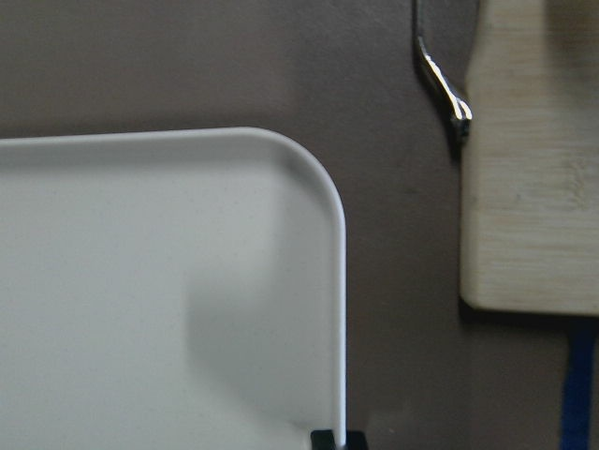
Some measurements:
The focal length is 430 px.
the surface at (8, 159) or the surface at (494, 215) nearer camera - The surface at (494, 215).
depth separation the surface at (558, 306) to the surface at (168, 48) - 0.03 metres.
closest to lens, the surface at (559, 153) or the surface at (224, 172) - The surface at (559, 153).
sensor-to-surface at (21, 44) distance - 0.18 metres.
